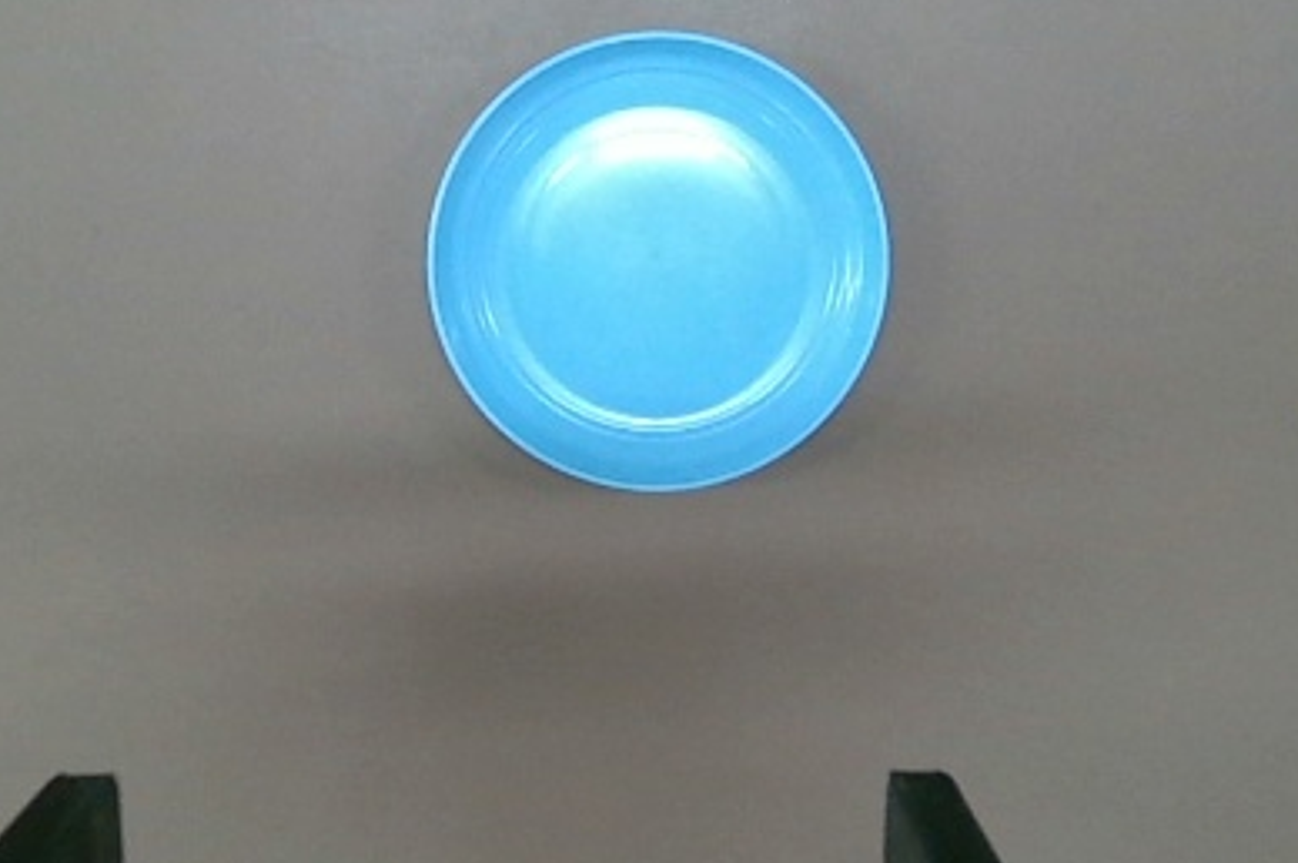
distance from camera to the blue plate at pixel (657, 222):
57 cm.
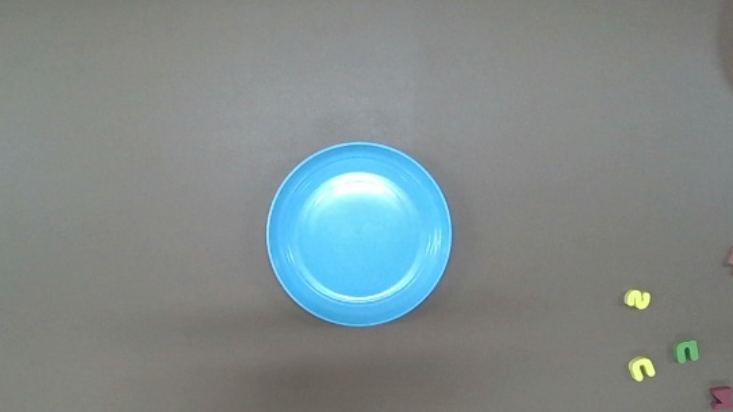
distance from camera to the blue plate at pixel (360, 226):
58 cm.
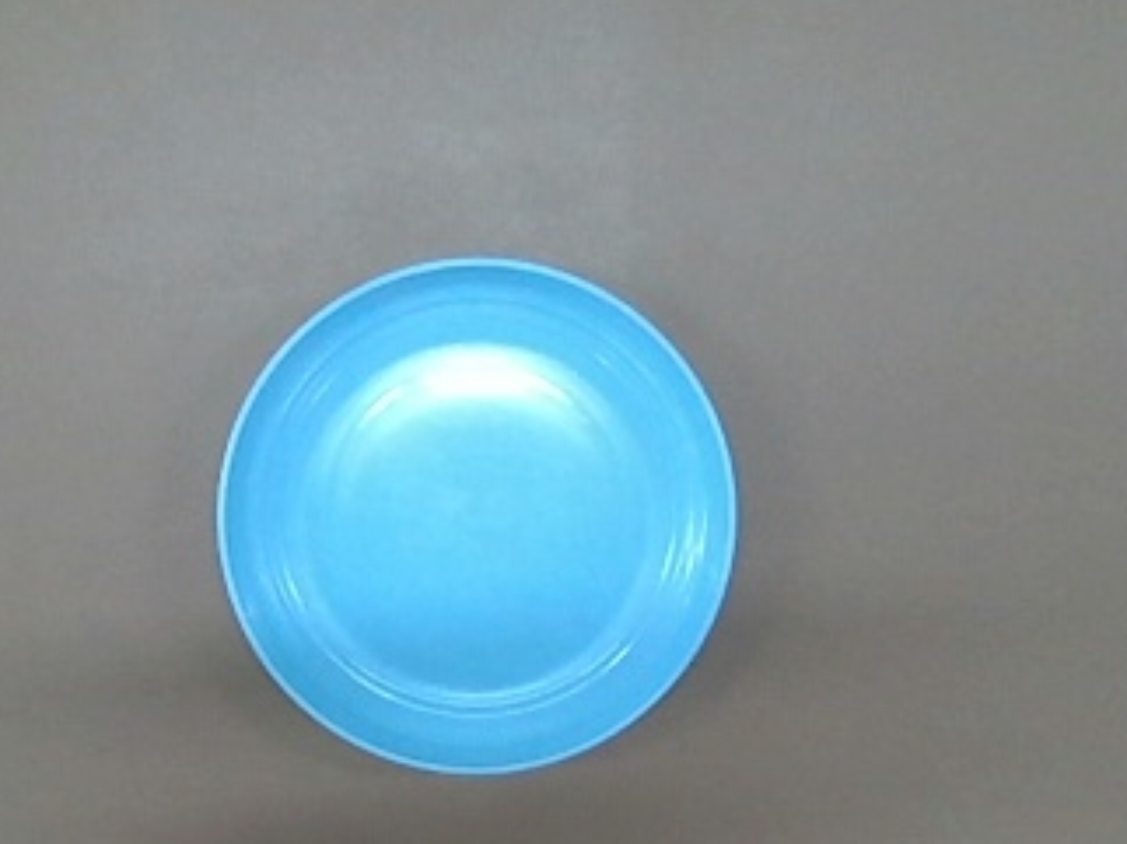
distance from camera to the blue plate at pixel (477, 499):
53 cm.
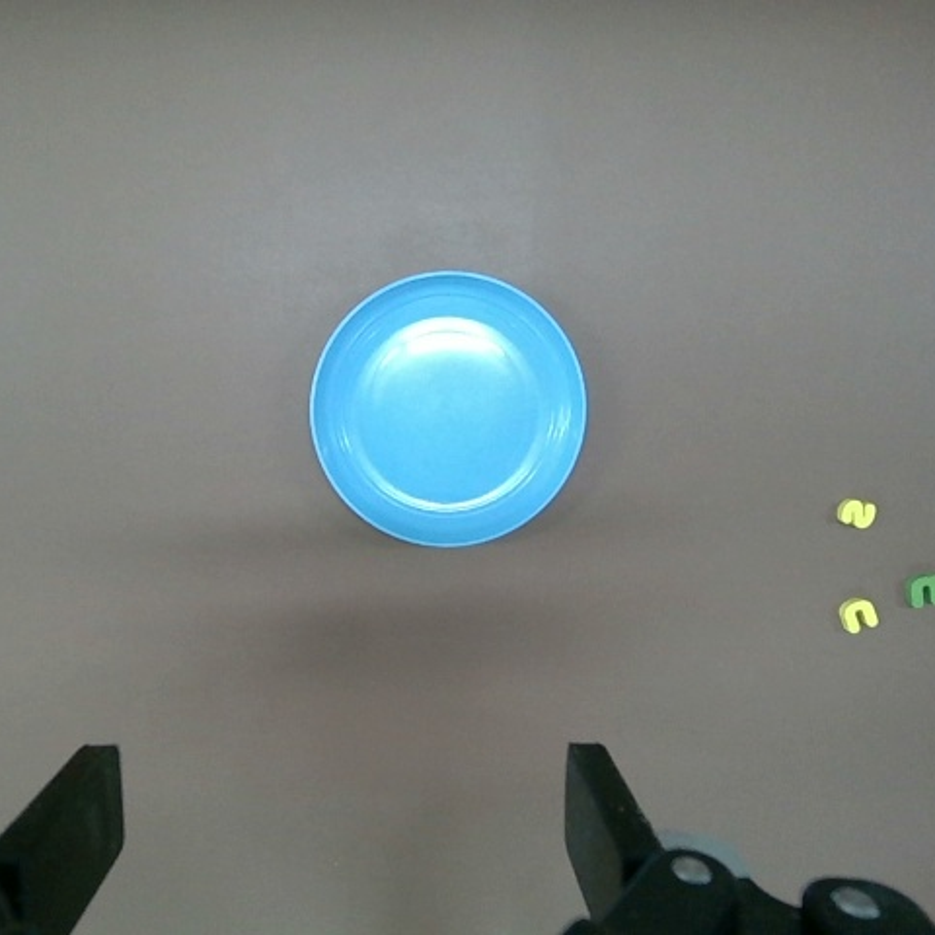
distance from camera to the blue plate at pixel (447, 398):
56 cm.
